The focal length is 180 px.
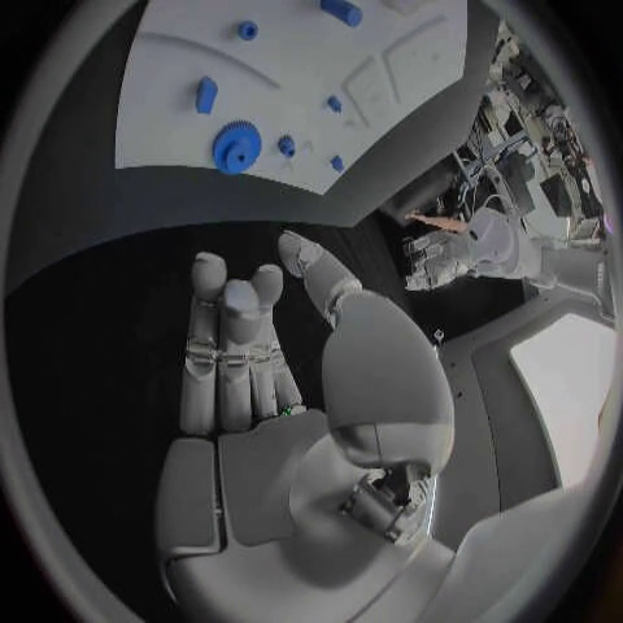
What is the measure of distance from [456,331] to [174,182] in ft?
12.264

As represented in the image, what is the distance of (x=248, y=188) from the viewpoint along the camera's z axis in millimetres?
255

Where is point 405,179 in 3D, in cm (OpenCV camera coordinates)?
(37.8, -40.1, 53.3)

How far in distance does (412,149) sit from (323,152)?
311 millimetres

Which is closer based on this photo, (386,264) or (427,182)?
(427,182)

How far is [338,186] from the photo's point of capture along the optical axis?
1.293ft

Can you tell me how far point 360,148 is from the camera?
0.933 ft

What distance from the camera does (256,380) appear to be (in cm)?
9.5

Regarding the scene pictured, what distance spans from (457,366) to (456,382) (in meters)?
0.309

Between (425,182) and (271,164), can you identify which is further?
(425,182)

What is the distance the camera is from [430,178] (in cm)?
109.1

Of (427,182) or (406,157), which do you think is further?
(427,182)

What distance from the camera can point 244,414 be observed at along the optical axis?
8.2 centimetres

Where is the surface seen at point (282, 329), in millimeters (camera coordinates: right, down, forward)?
(-94, 56, 676)

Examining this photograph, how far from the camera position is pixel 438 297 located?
2.573 metres

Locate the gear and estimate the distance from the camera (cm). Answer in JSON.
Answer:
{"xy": [238, 146], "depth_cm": 15.2}

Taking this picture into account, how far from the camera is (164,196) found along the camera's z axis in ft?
0.548

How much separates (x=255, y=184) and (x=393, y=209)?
61.71 inches
